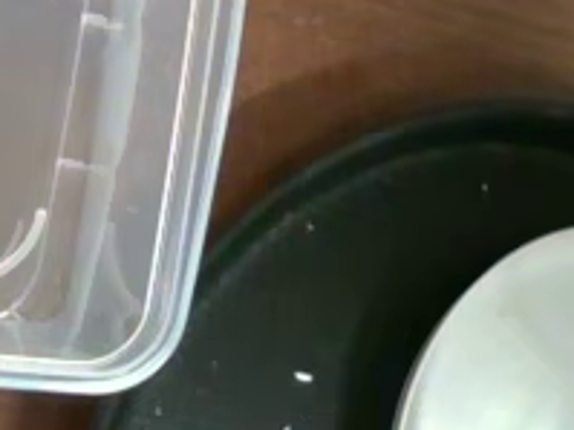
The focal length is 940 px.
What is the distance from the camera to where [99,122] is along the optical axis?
304mm

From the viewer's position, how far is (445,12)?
0.37 meters

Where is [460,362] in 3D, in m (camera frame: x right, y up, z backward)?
(0.065, -0.056, -0.349)

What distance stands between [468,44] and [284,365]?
5.71 inches

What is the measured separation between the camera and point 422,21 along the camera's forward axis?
36.1 cm

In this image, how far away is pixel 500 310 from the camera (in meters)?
0.35

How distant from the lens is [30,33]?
301 mm

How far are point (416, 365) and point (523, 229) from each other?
0.258 feet

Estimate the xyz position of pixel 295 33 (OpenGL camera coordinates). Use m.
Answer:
(0.003, 0.064, -0.341)

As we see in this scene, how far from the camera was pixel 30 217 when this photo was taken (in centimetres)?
29.6

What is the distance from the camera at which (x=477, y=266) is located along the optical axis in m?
0.36

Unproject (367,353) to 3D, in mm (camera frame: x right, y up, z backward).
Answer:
(29, -51, -338)

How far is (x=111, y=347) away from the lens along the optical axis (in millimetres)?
207

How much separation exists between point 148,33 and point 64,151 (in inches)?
1.80

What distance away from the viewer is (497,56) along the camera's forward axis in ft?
1.22

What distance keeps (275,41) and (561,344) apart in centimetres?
16.2

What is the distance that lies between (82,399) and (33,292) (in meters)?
0.04

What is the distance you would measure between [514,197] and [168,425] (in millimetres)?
161
